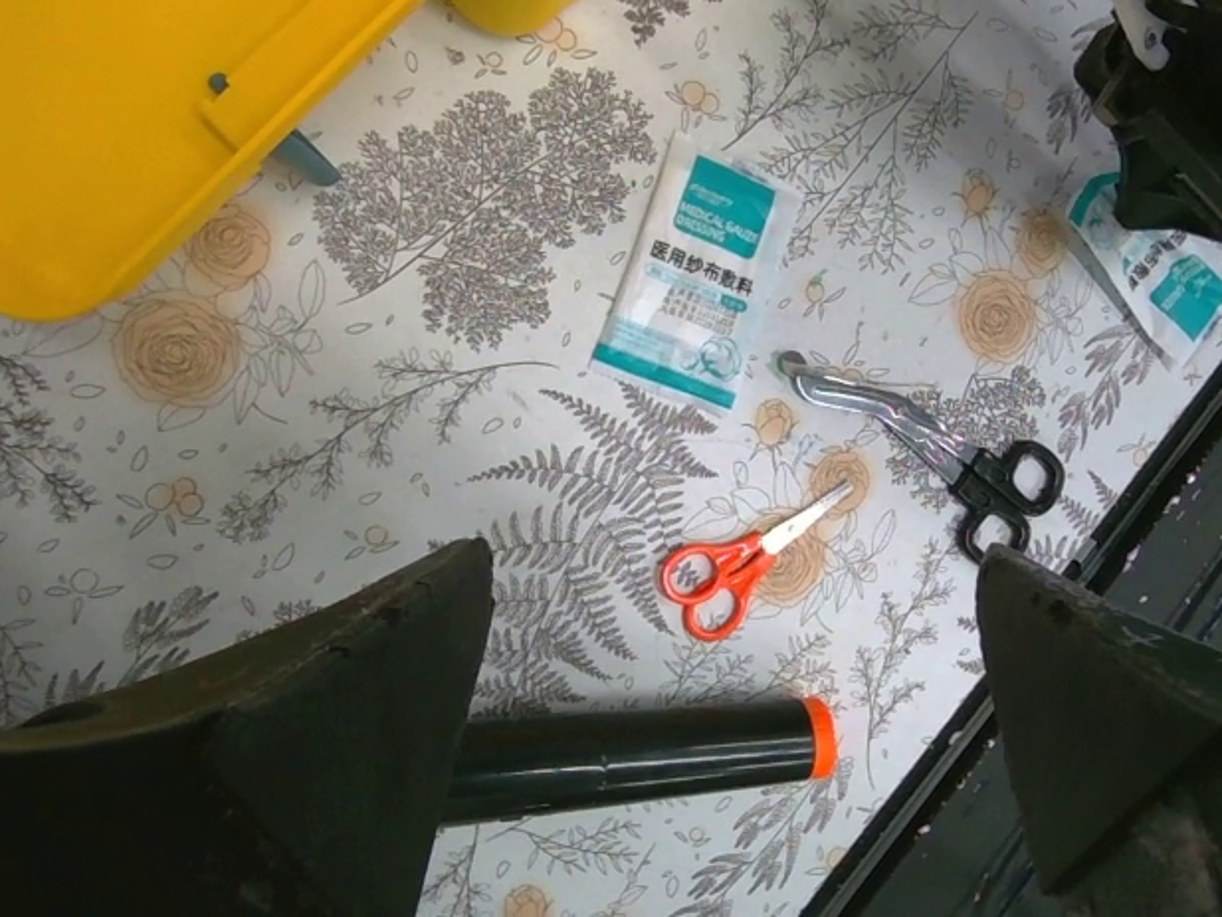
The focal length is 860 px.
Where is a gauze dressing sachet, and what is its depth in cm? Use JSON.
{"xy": [674, 347], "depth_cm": 34.3}
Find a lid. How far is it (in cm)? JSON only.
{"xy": [72, 145], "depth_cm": 22.5}
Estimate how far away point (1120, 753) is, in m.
0.090
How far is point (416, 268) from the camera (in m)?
0.316
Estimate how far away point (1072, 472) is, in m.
0.401
